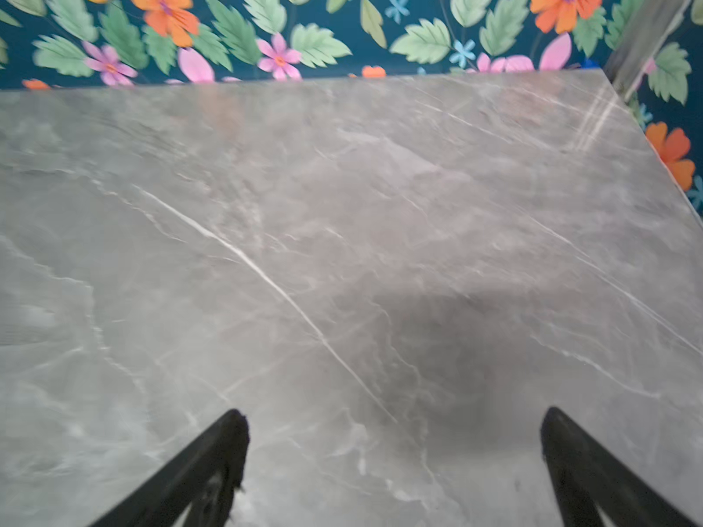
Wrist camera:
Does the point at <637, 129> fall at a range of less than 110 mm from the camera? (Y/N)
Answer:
N
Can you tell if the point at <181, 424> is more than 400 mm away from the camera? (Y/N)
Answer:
N
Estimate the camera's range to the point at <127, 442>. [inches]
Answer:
That's 8.5 in.
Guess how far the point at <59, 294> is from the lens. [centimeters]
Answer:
That's 28.3 cm.
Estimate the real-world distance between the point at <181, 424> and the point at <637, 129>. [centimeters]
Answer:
Around 48.4 cm, point to point.
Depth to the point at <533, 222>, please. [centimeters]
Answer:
Close to 24.3 cm.
